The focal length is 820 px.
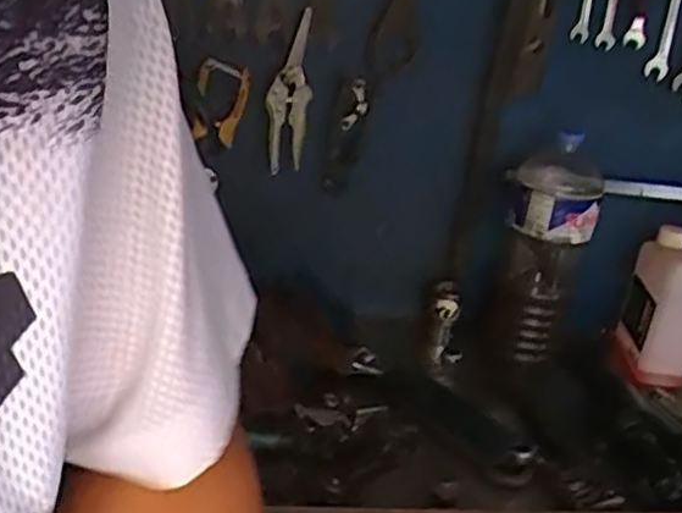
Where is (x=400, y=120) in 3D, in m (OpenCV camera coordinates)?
(0.087, -0.197, 1.197)

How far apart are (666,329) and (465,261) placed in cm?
26.2

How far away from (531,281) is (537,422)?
0.171 meters

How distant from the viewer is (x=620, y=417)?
96.8cm

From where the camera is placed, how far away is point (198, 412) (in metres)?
0.306

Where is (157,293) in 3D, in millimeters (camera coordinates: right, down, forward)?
(-64, 13, 288)

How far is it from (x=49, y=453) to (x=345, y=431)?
562 millimetres

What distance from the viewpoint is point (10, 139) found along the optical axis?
0.235 metres

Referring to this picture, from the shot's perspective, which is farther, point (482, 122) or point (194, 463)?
point (482, 122)

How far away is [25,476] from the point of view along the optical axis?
26.4 cm

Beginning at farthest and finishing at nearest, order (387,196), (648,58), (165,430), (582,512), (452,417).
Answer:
(387,196) → (648,58) → (452,417) → (582,512) → (165,430)

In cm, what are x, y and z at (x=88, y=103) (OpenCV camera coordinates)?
(-7.2, -4.4, 23.4)

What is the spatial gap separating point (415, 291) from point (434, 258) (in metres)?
0.052

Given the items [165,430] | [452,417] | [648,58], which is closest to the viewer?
[165,430]

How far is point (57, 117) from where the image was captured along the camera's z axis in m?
0.233

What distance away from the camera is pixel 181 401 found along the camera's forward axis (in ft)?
0.986

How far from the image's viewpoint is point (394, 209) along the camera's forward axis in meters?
1.173

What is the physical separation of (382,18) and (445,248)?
33.0 centimetres

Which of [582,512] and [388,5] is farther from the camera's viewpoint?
[388,5]

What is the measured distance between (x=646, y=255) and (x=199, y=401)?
90.4 cm

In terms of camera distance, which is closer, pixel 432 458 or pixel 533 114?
pixel 432 458

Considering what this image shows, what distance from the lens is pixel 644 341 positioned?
1.054 meters

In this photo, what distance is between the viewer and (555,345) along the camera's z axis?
3.590ft
